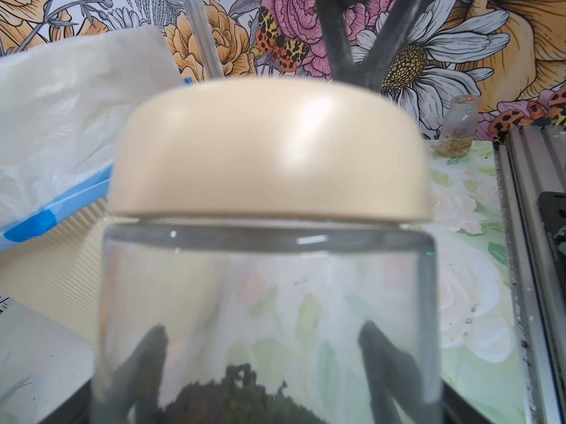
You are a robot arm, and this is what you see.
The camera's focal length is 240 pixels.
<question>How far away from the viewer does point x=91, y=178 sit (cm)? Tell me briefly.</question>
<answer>The estimated depth of point x=91, y=178 from the camera is 14.9 centimetres.</answer>
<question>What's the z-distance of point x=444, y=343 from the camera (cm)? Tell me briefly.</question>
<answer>The distance from the camera to point x=444, y=343 is 25.3 centimetres.</answer>
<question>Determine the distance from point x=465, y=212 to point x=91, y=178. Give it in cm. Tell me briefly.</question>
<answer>The real-world distance between point x=465, y=212 and point x=91, y=178 is approximately 45.5 centimetres.</answer>
